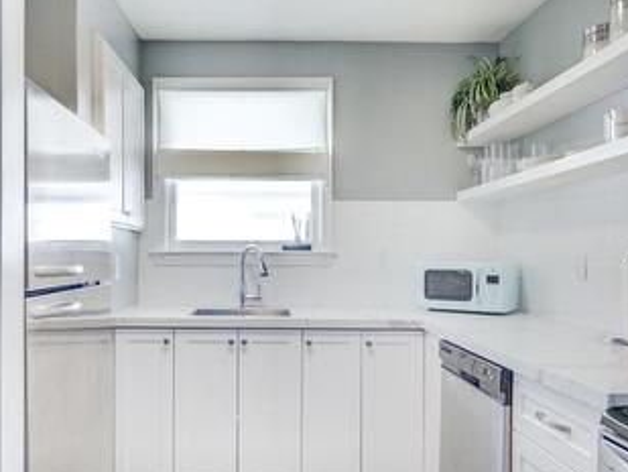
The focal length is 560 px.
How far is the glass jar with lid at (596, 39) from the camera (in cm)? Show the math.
Edge pixels: (609, 22), (585, 57)
Physical size ≈ 15.9 cm
Size in pixels = √((609 − 585)² + (57 − 22)²) = 42 px
Distance from the camera = focal length × physical size / size in pixels = 560 × 15.9 / 42 = 212.0 cm
